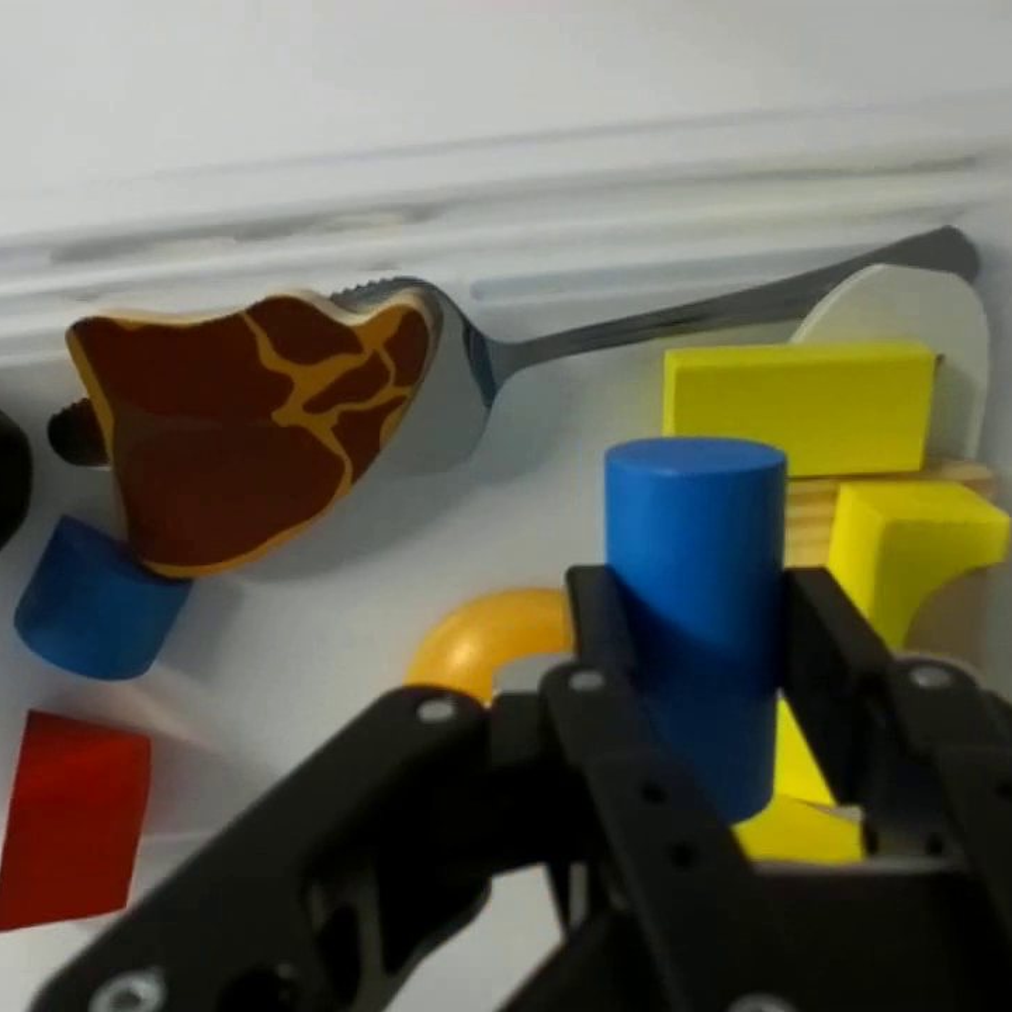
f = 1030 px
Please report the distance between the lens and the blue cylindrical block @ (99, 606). 25.7 centimetres.
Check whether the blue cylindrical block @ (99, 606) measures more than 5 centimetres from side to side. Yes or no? No.
